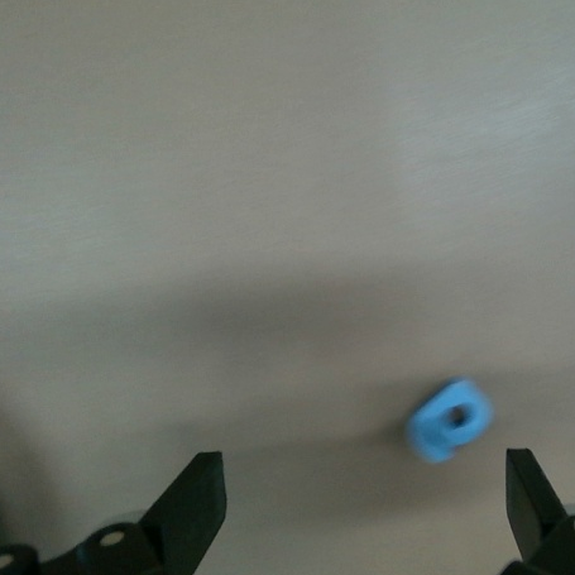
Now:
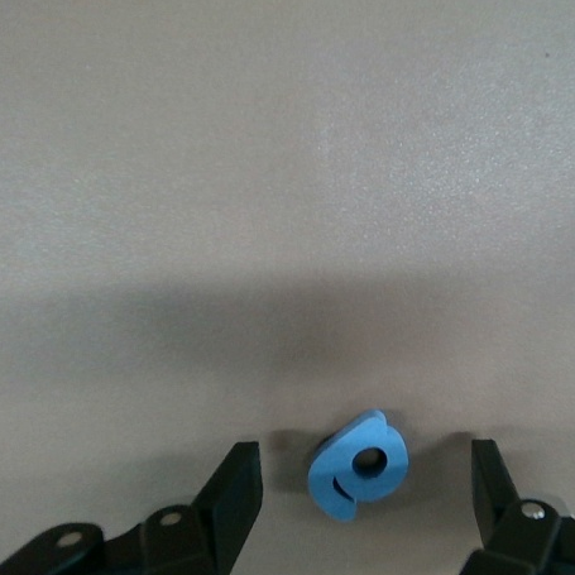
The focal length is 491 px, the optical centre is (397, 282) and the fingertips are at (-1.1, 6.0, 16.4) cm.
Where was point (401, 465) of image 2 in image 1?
[489, 413]
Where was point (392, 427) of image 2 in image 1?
[478, 386]
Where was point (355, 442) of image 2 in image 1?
[445, 402]
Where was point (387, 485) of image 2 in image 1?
[478, 429]
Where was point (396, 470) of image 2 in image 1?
[485, 417]
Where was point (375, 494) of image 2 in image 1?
[469, 437]
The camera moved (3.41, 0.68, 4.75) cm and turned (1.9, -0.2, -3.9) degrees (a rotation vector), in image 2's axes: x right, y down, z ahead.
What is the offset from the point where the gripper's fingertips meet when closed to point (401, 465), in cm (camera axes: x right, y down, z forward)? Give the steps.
Match in image 1: (489, 413)
Lens distortion: small
With the camera's turn undone = (489, 413) rotated by (-1.9, 0.2, 3.9) degrees = (482, 437)
Parallax in x = 482 - 401 = 81 px
Pixels from centre = 482 - 397 = 85 px
Depth = (focal length · move right - pixels from centre · move ahead) / parallax = (491 · 3.41 - 85 · 4.75) / 81 = (1674.31 - 403.75) / 81 = 1270.56 / 81 = 15.7 cm
Right of the camera = (x - centre x) · depth / focal length = (401 - 397) · 15.7 / 491 = 0.1 cm
Down from the camera = (y - centre y) · depth / focal length = (465 - 282) · 15.7 / 491 = 5.9 cm
Offset = (right, down, depth) - fingertips = (0.1, 5.9, 15.7) - (-1.1, 6.0, 16.4) = (1.2, -0.1, -0.7) cm
Between the fingers? yes
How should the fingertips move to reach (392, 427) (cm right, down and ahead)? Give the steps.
Match in image 1: (478, 386)
Lens distortion: small
With the camera's turn undone = (478, 386) rotated by (-1.9, 0.2, 3.9) degrees = (473, 409)
Parallax in x = 473 - 392 = 81 px
Pixels from centre = 473 - 397 = 76 px
Depth = (focal length · move right - pixels from centre · move ahead) / parallax = (491 · 3.41 - 76 · 4.75) / 81 = (1674.31 - 361) / 81 = 1313.31 / 81 = 16.2 cm
Right of the camera = (x - centre x) · depth / focal length = (392 - 397) · 16.2 / 491 = -0.2 cm
Down from the camera = (y - centre y) · depth / focal length = (427 - 282) · 16.2 / 491 = 4.8 cm
Offset = (right, down, depth) - fingertips = (-0.2, 4.8, 16.2) - (-1.1, 6.0, 16.4) = (0.9, -1.2, -0.2) cm
Between the fingers? maybe
